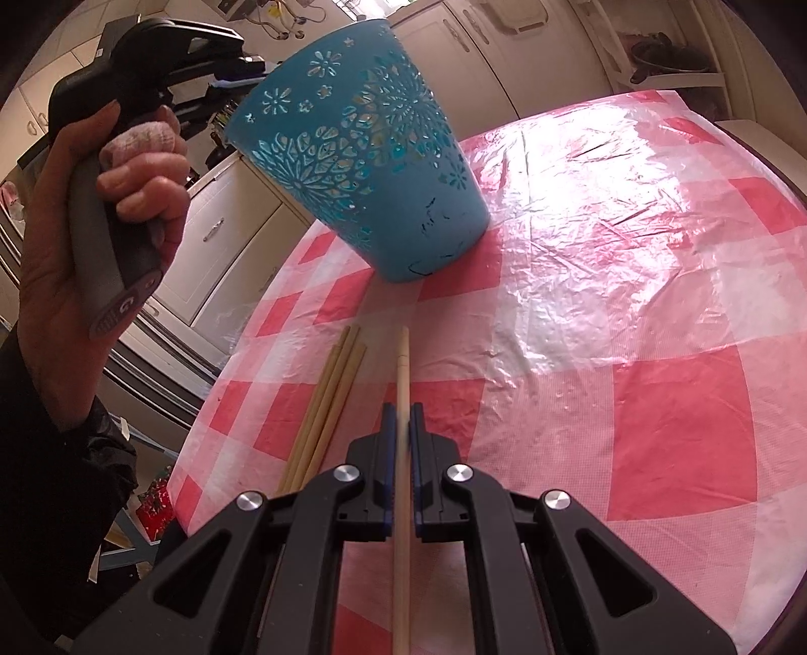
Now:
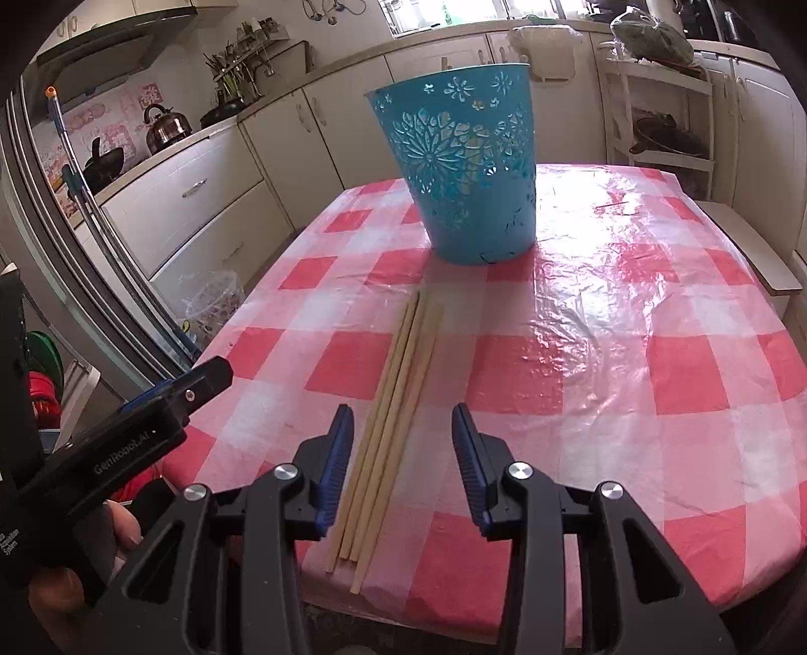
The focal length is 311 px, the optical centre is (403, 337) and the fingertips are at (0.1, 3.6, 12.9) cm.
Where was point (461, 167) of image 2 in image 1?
[328, 182]
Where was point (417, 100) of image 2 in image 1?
[250, 133]
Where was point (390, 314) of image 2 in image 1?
[322, 359]
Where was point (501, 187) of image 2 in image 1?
[391, 184]
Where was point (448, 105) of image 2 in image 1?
[276, 123]
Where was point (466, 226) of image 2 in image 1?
[375, 242]
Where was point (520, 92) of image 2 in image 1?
[364, 62]
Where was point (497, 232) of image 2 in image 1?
[414, 237]
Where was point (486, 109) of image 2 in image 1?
[318, 104]
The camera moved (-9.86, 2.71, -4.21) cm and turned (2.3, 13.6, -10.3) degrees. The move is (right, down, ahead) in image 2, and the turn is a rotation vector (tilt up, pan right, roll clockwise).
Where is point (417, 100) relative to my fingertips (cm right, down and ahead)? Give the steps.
In image 1: (250, 133)
Lens distortion: too large to triangulate
Depth by eye ≈ 15.2 cm
Right of the camera ≈ 0.9 cm
Down from the camera ≈ -14.9 cm
From the fingertips = (right, down, depth) - fingertips = (0.9, -14.9, 15.2) - (0.1, 3.6, 12.9) = (0.8, -18.5, 2.3) cm
Between the fingers? no
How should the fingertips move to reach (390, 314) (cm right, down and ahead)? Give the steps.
In image 1: (322, 359)
Lens distortion: small
Without the rotation = (322, 359) rotated by (-2.3, -13.6, 10.3) degrees = (232, 351)
Parallax in x = 232 - 390 = -158 px
Pixels from centre = 232 - 403 = -171 px
Depth = (focal length * move right - pixels from centre * move ahead) / parallax = (311 * (-9.86) - (-171) * (-4.21)) / (-158) = (-3066.46 - 719.91) / (-158) = -3786.37 / (-158) = 24.0 cm
Right of the camera = (x - centre x) * depth / focal length = (390 - 403) * 24.0 / 311 = -1.0 cm
Down from the camera = (y - centre y) * depth / focal length = (314 - 337) * 24.0 / 311 = -1.8 cm
From the fingertips = (right, down, depth) - fingertips = (-1.0, -1.8, 24.0) - (0.1, 3.6, 12.9) = (-1.1, -5.4, 11.1) cm
Between the fingers? no
